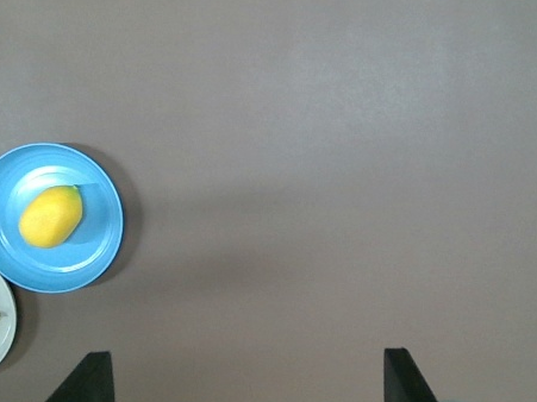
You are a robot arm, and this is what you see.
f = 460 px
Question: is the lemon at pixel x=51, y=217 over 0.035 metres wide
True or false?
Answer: True

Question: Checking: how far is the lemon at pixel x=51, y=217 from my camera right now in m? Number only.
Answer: 0.54

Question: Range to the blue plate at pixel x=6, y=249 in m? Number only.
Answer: 0.60

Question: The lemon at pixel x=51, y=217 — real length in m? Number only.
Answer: 0.09

